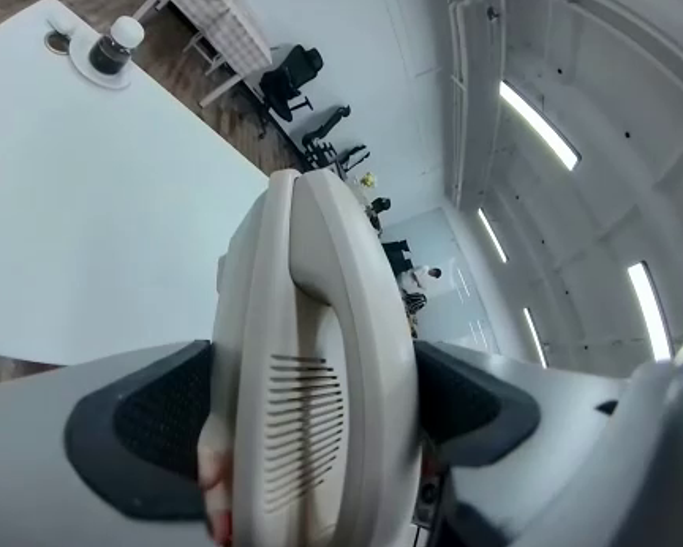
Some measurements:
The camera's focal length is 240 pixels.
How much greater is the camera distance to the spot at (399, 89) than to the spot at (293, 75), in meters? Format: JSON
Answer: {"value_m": 0.70}
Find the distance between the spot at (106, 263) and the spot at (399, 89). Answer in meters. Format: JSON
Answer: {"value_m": 4.04}
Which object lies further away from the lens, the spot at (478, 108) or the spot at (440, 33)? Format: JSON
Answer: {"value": "spot at (478, 108)"}
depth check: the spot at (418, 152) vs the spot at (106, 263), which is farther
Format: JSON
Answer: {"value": "spot at (418, 152)"}
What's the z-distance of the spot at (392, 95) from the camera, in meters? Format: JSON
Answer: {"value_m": 3.02}
